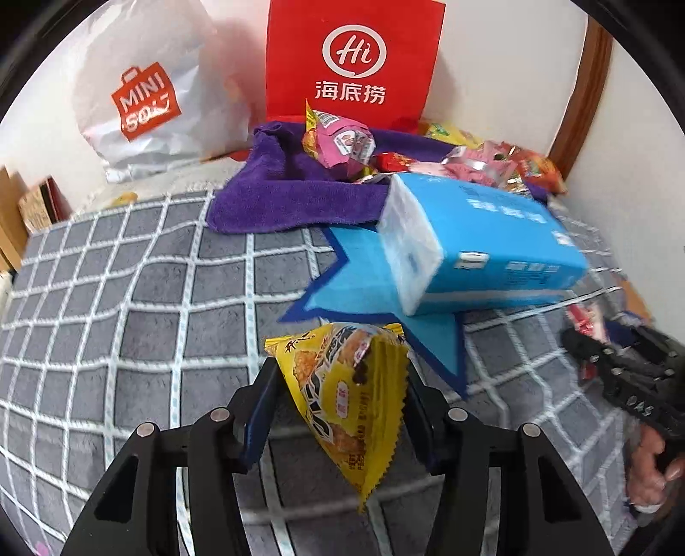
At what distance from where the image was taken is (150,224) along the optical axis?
0.18m

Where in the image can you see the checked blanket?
(129, 300)

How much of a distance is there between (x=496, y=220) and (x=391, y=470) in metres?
0.15

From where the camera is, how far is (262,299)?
0.502 ft

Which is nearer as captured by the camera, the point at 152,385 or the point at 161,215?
the point at 152,385

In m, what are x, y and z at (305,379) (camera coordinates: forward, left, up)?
(0.093, 0.012, -0.030)

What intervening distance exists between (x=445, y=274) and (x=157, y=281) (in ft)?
0.58

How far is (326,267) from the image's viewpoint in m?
0.17

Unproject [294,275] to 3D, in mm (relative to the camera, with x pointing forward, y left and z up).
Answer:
(167, 27, 14)

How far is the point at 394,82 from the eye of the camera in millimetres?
267

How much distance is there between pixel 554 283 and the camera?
0.15 m

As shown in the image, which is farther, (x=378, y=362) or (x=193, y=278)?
(x=193, y=278)

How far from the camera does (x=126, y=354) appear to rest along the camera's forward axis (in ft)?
0.37

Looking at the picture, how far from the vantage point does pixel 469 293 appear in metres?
0.14

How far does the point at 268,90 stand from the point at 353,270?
288 mm

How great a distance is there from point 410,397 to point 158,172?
391 mm

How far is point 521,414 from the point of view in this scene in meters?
0.12

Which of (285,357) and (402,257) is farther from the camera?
(402,257)

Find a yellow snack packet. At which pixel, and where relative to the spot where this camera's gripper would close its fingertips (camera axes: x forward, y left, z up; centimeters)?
[347,394], offset (-5.1, -0.3, 0.4)
